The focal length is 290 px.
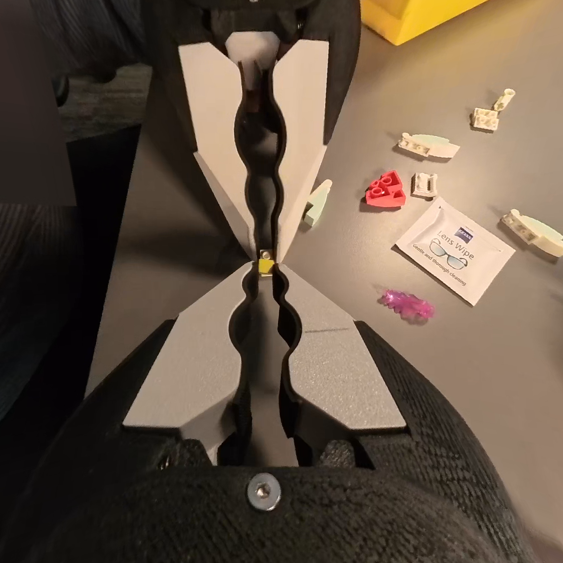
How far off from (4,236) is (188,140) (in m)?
0.154

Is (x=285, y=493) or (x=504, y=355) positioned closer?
(x=285, y=493)

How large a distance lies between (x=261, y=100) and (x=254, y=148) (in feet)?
0.127

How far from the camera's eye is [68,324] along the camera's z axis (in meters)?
0.226

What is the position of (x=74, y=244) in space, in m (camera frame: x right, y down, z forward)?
(-0.179, -0.031, 0.239)

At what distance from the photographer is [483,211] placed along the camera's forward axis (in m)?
0.196

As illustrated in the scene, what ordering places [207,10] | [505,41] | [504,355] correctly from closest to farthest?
[207,10], [504,355], [505,41]

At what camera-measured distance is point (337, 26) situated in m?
0.129

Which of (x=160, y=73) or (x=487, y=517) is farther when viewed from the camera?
(x=160, y=73)

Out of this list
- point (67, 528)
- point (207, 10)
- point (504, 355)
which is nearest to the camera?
point (67, 528)

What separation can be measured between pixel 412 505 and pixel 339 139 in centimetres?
21.6

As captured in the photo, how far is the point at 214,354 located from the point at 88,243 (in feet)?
0.811

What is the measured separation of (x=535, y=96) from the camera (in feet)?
0.803

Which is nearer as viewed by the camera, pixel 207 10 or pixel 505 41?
pixel 207 10

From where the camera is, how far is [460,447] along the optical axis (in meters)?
0.061

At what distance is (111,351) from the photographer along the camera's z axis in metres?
0.142

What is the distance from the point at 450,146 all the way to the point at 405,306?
123 millimetres

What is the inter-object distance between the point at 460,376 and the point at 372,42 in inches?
10.83

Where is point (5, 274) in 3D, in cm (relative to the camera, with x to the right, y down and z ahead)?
(-18.3, -0.4, 18.1)

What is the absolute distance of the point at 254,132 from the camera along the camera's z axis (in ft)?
0.688

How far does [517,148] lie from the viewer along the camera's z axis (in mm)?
220

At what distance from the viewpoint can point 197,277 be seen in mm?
163

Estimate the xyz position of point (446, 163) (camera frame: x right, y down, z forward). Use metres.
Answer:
(0.113, -0.081, 0.210)
